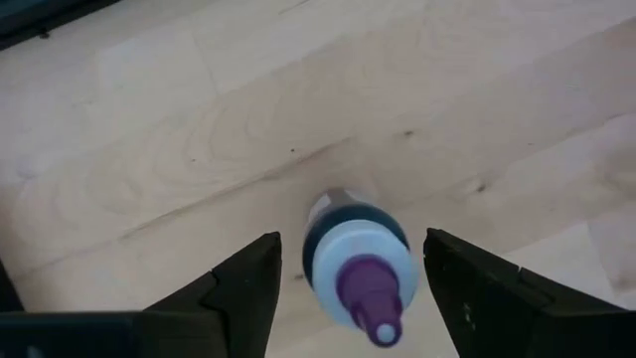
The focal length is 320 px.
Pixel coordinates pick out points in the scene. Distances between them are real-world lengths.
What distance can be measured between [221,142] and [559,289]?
0.16 metres

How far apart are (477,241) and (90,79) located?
0.764 feet

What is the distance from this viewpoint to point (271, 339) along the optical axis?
0.18 meters

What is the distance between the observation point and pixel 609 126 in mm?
181

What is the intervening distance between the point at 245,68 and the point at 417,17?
0.10 meters

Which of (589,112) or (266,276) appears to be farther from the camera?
(589,112)

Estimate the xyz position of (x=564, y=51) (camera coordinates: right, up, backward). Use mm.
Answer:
(137, 73, -179)

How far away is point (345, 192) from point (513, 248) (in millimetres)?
102

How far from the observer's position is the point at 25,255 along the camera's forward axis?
0.18 m

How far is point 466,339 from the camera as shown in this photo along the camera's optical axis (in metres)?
0.08

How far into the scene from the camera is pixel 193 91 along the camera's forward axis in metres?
0.17

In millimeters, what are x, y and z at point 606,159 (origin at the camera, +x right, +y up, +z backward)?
(163, 13, -181)

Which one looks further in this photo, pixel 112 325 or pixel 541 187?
pixel 541 187

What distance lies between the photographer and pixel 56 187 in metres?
0.18

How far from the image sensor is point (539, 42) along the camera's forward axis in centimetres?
17.8

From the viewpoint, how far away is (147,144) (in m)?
0.18

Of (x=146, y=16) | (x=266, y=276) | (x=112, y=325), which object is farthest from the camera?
(x=146, y=16)

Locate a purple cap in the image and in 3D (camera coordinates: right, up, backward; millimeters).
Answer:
(370, 299), at (11, -26, -71)
